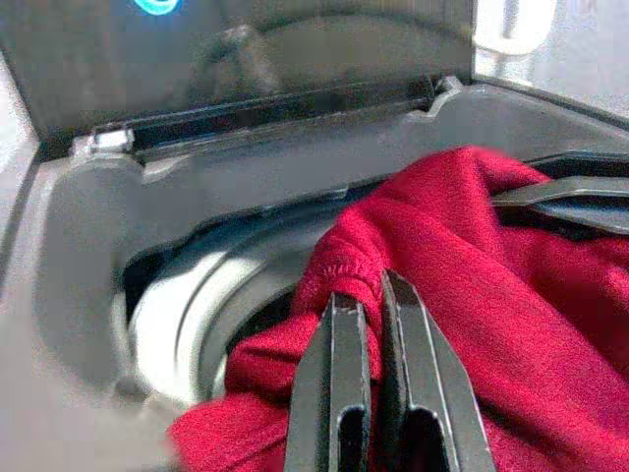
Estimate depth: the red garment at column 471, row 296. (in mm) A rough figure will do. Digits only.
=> 108
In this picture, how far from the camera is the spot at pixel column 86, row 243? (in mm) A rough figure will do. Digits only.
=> 273
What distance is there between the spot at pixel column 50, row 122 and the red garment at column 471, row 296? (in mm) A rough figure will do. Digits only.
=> 342
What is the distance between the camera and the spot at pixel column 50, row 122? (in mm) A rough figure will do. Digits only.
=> 313
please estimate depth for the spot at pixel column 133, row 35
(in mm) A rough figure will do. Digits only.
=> 317
